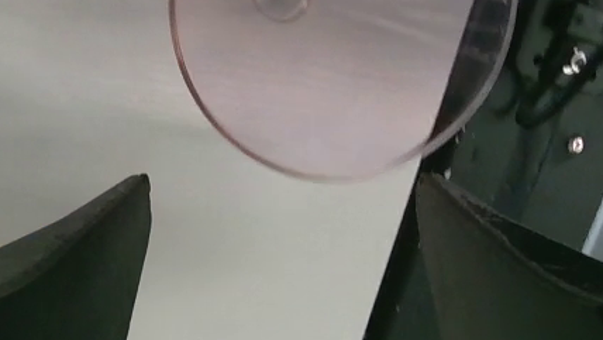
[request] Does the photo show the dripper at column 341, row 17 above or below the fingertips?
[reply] above
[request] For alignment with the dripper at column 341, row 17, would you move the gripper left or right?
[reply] right
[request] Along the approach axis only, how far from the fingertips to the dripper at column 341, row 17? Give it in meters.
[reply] about 0.130 m
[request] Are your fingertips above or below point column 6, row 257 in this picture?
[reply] above
